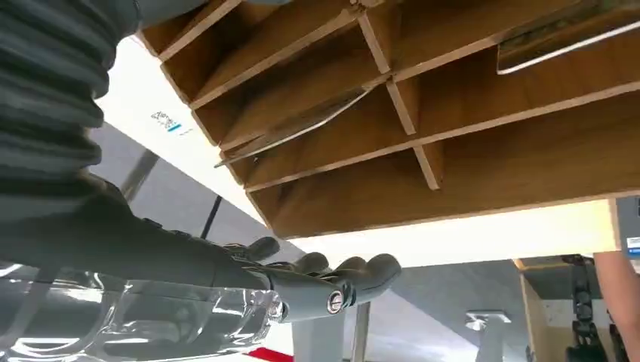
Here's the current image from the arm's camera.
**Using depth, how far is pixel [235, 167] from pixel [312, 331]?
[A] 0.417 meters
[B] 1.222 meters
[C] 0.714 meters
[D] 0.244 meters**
B

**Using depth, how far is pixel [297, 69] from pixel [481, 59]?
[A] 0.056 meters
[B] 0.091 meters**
B

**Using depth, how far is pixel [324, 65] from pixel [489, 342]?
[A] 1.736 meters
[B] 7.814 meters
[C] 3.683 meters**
C

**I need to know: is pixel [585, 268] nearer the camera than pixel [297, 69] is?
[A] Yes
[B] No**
B

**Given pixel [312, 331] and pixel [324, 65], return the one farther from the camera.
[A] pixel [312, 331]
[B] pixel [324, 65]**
A

